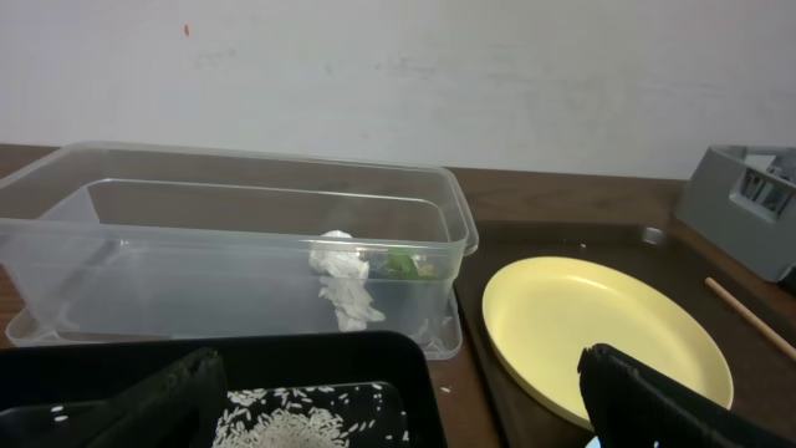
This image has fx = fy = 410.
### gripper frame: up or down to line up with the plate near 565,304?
Down.

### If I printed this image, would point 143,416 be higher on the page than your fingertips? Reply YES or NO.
NO.

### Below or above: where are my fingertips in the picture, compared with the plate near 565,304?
Below.

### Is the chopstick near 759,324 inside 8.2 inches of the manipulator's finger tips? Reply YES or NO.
NO.

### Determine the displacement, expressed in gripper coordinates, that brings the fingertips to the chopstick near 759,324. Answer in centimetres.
33 centimetres to the right, then 17 centimetres down, then 22 centimetres forward.

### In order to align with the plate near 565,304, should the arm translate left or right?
Right.

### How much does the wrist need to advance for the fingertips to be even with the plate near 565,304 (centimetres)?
23 centimetres.

